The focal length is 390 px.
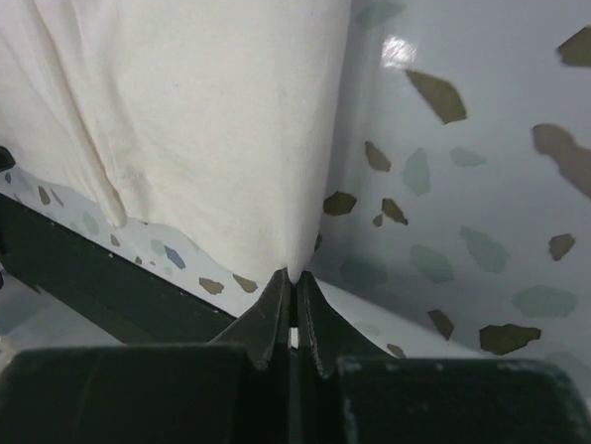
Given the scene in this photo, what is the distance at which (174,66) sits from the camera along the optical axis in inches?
5.24

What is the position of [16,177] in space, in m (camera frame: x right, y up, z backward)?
(-0.201, 0.032, -0.280)

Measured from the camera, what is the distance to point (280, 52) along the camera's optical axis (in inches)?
4.26

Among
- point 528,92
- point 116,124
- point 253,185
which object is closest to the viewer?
point 528,92

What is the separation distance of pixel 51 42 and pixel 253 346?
0.167 metres

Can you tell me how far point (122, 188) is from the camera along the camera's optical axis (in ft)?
0.629

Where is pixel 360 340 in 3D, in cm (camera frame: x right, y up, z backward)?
(1.4, -2.5, -8.3)

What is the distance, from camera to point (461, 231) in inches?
4.34

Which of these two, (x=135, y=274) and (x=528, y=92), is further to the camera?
(x=135, y=274)

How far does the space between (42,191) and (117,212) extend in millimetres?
97

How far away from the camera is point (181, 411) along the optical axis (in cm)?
3.0

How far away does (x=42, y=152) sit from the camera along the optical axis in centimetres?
22.7

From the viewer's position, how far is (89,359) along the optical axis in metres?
0.033

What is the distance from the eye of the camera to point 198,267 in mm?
203

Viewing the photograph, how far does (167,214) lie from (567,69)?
162 mm

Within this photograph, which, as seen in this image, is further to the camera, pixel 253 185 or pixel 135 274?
pixel 135 274

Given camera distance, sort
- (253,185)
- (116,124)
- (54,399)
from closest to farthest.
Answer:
(54,399)
(253,185)
(116,124)

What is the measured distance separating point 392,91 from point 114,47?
0.106 meters

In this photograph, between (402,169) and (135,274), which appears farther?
(135,274)

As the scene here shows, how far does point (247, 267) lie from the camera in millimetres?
173

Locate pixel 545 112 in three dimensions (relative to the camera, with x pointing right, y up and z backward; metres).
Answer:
(0.054, 0.024, -0.084)

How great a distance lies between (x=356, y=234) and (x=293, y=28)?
2.60 inches
